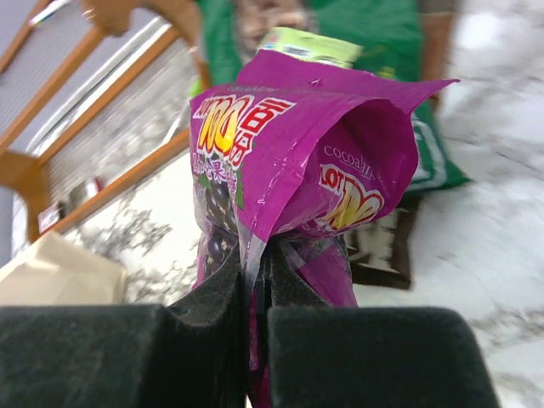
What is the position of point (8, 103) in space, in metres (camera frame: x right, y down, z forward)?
(-0.352, -0.136, 0.440)

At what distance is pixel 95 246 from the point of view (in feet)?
1.791

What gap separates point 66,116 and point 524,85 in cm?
74.8

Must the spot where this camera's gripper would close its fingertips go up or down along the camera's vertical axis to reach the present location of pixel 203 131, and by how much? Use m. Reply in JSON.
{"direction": "up", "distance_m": 0.050}

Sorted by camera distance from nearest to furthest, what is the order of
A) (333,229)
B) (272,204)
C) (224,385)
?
(224,385), (272,204), (333,229)

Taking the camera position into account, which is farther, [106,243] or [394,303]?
[106,243]

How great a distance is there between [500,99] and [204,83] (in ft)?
0.947

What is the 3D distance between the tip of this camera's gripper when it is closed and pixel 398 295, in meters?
0.170

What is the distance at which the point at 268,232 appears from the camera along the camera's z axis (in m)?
0.098

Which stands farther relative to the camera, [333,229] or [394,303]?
[394,303]

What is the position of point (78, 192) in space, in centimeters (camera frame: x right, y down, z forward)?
(-33.3, -2.2, 56.7)

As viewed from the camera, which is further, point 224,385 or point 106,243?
point 106,243

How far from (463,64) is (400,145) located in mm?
194

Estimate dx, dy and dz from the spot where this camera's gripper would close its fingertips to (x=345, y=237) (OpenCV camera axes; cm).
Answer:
(6.6, 0.8, 12.5)

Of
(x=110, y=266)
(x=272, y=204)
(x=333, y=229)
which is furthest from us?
(x=110, y=266)

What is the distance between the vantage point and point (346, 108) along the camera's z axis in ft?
0.324

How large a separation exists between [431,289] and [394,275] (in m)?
0.030

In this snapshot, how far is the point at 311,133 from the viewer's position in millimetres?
97

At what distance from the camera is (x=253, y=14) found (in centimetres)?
29.0

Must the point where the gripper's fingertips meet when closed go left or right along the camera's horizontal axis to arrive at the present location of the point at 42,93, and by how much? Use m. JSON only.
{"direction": "left", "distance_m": 0.234}

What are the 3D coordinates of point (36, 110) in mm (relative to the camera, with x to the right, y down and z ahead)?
(-260, -105, 363)

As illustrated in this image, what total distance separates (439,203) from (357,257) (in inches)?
3.03

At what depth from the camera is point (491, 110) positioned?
9.80 inches

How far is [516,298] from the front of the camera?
0.226m

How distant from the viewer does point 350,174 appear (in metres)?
0.122

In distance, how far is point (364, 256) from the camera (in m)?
0.267

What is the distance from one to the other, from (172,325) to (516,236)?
0.872ft
